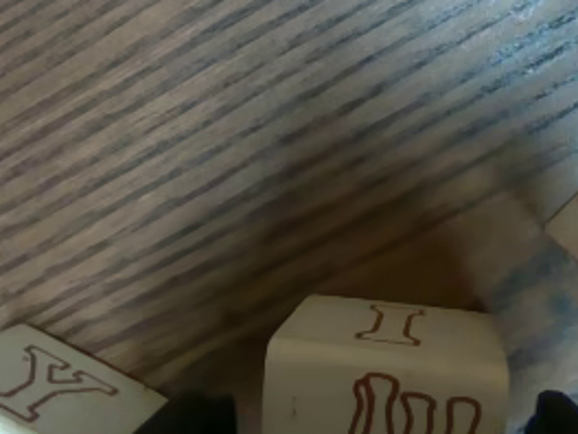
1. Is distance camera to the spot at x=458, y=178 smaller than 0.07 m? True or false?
False.
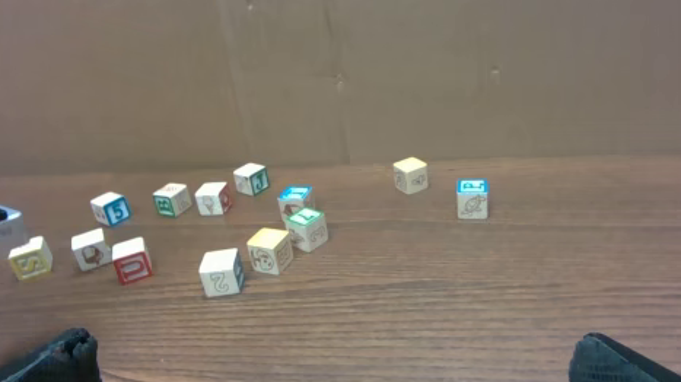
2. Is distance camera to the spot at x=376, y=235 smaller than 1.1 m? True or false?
True.
